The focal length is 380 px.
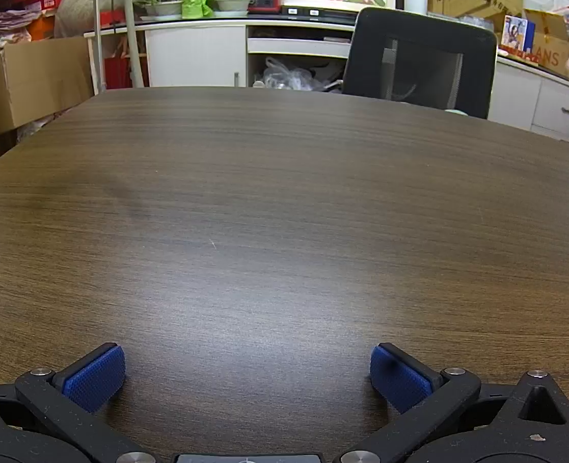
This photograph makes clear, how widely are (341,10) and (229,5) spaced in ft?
1.981

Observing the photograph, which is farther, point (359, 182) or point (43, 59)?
point (43, 59)

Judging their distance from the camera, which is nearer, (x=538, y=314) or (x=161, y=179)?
(x=538, y=314)

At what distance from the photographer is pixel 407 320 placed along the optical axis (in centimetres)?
17.4

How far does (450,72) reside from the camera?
3.131 ft

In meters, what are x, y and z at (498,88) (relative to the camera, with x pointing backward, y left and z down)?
(-1.334, -0.908, -0.606)

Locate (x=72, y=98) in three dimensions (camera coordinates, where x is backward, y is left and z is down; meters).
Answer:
(-1.372, 0.886, -0.590)

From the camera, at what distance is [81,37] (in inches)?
52.27

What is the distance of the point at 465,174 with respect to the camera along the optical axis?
326 millimetres

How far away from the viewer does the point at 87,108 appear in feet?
1.486

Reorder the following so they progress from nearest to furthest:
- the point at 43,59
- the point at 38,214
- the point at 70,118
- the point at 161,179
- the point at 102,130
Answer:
the point at 38,214
the point at 161,179
the point at 102,130
the point at 70,118
the point at 43,59

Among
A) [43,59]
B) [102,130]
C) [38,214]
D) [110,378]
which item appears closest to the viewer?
[110,378]

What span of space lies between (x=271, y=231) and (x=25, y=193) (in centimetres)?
20.7

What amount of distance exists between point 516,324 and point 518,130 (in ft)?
1.486

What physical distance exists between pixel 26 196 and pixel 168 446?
0.794ft

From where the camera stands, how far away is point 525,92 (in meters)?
1.313

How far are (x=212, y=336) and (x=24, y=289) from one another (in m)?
0.112

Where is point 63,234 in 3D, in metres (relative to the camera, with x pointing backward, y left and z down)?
(-0.214, 0.140, 0.000)

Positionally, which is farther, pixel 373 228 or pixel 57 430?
pixel 373 228

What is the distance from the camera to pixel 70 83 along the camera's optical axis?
1336mm

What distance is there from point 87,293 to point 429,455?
173 mm

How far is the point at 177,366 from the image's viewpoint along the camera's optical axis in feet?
0.473

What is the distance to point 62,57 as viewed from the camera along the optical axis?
4.087 feet
